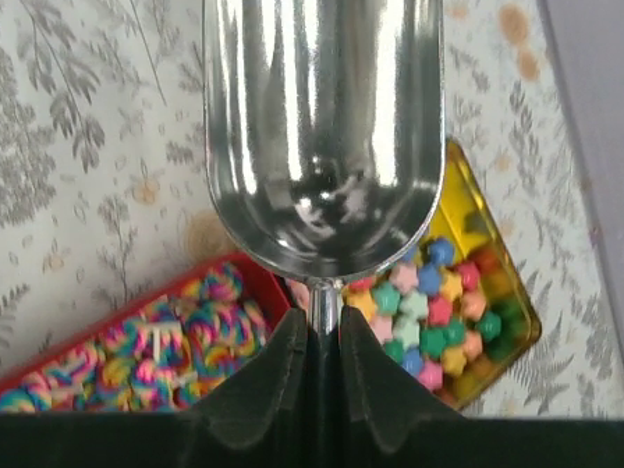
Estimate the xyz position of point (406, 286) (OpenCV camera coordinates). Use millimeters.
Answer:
(68, 38, 395)

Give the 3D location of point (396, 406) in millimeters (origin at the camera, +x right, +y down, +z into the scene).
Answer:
(13, 26, 82)

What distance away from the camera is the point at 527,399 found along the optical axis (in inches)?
18.20

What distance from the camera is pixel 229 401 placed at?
0.08 metres

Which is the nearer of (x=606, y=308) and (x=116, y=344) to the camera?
(x=116, y=344)

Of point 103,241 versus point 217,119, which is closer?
point 217,119

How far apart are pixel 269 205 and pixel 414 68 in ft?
0.15

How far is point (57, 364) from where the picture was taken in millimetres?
294

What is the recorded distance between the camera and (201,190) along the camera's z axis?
357 mm

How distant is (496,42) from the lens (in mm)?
494

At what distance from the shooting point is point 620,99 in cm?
51.3

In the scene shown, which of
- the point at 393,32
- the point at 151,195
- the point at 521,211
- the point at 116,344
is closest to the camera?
the point at 393,32

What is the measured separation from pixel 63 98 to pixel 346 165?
0.26m

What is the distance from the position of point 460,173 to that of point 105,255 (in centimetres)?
25.2

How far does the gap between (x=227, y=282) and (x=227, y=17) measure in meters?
0.23

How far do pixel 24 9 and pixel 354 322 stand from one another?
0.994 ft

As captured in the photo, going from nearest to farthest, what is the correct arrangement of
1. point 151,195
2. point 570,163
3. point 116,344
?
point 116,344 < point 151,195 < point 570,163

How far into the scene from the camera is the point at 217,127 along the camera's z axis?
5.01 inches

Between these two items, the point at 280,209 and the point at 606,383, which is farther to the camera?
the point at 606,383

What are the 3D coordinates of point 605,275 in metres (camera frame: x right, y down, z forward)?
(0.294, 0.041, 0.536)

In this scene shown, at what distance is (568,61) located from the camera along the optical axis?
54.8 cm

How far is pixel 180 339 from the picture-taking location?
12.52 inches
